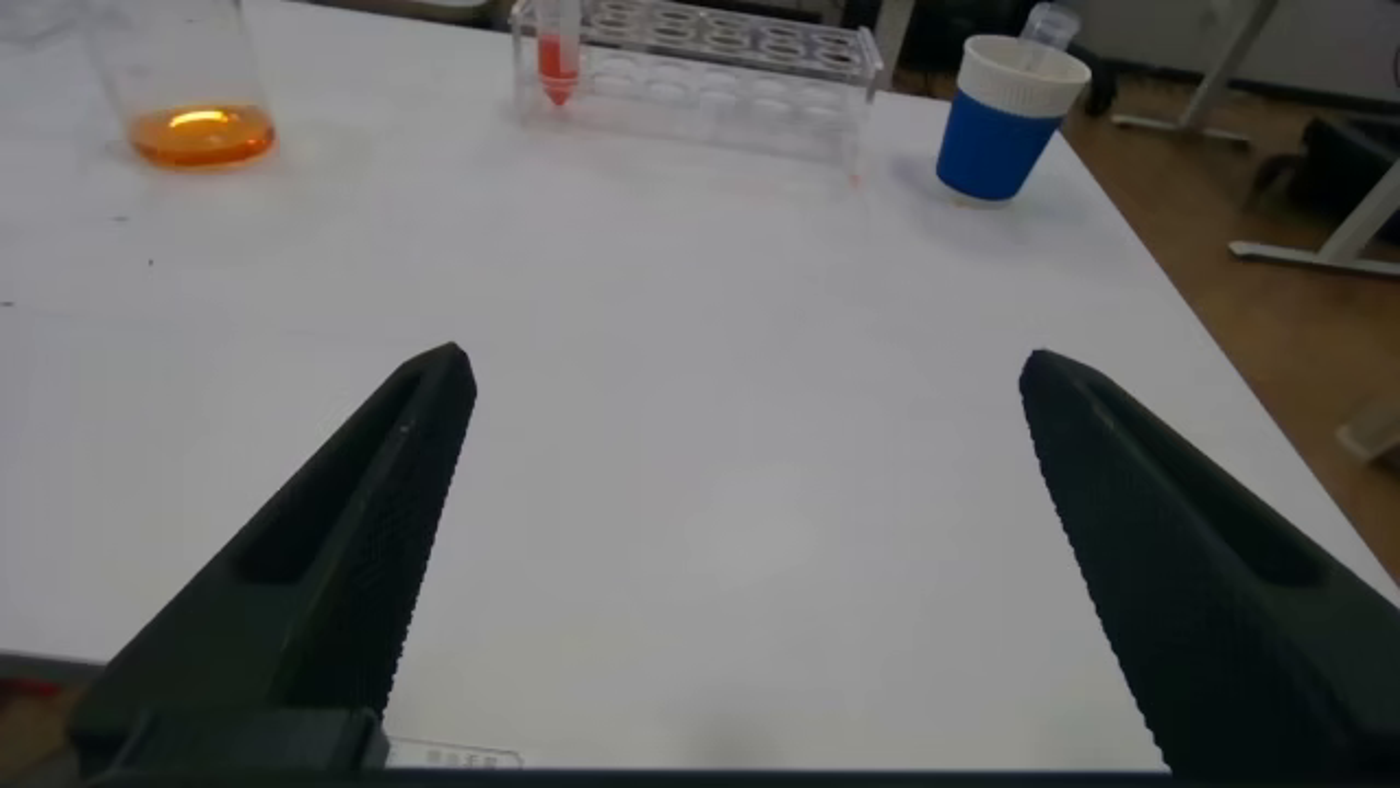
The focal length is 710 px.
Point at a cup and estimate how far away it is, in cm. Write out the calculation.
Position in the image: (1022, 79)
Edges: (992, 201), (1032, 42)
Apparent size = √((1032 - 992)² + (201 - 42)²) = 164 px
Real size ≈ 10.3 cm
Distance = focal length · real size / apparent size = 710 · 10.3 / 164 = 44.6 cm
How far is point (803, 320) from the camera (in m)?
0.374
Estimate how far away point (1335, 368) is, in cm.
170.1
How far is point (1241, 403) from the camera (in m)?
0.368
